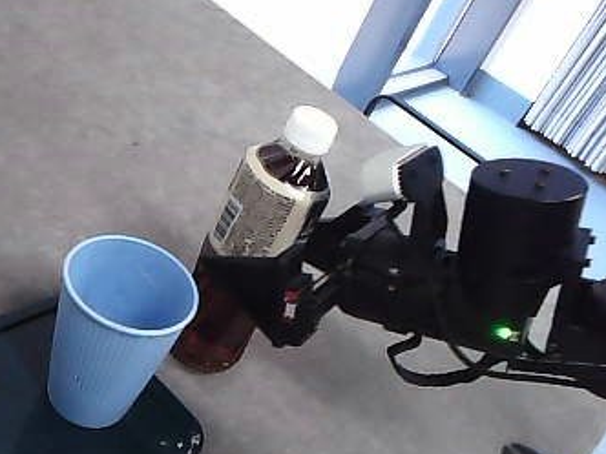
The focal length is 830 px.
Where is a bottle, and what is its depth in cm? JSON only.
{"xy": [280, 190], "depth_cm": 52.6}
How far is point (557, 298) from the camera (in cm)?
48.6
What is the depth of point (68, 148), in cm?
77.2
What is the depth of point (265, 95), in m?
1.005
